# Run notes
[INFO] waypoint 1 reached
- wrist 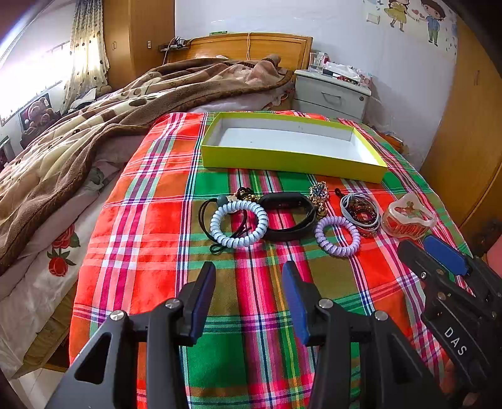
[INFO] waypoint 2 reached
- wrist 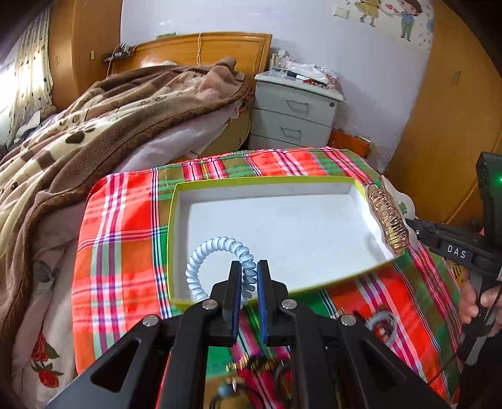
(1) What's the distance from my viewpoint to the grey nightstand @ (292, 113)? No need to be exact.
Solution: Looking through the camera, the grey nightstand @ (292, 113) is about 77 centimeters away.
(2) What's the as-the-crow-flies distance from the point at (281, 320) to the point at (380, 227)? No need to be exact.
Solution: A string stretched from the point at (281, 320) to the point at (380, 227) would measure 16 centimeters.
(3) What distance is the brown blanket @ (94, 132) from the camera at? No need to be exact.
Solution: The distance between the camera and the brown blanket @ (94, 132) comes out to 44 centimeters.
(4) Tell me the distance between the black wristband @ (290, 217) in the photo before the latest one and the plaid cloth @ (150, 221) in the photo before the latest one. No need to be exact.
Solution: The direct distance between the black wristband @ (290, 217) in the photo before the latest one and the plaid cloth @ (150, 221) in the photo before the latest one works out to 15 centimeters.
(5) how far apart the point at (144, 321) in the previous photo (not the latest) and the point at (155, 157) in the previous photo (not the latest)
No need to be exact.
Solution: The distance from the point at (144, 321) in the previous photo (not the latest) to the point at (155, 157) in the previous photo (not the latest) is 27 centimeters.
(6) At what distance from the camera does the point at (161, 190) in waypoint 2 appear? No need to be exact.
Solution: The point at (161, 190) in waypoint 2 lies at roughly 25 centimeters from the camera.
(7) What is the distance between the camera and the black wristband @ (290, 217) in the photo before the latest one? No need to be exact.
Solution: From where the picture was taken, the black wristband @ (290, 217) in the photo before the latest one is about 20 centimeters away.
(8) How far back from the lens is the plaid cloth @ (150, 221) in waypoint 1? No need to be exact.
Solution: The plaid cloth @ (150, 221) in waypoint 1 appears at a camera distance of 19 centimeters.
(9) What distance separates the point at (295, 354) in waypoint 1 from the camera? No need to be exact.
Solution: The camera is separated from the point at (295, 354) in waypoint 1 by 11 centimeters.
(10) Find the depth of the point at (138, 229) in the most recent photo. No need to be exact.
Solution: The range from the camera to the point at (138, 229) in the most recent photo is 21 centimeters.
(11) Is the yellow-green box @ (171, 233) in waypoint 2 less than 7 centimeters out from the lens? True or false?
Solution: false
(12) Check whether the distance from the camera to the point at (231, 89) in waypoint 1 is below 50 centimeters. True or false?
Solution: false
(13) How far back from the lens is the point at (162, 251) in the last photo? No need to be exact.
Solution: By my estimate, the point at (162, 251) in the last photo is 20 centimeters from the camera.
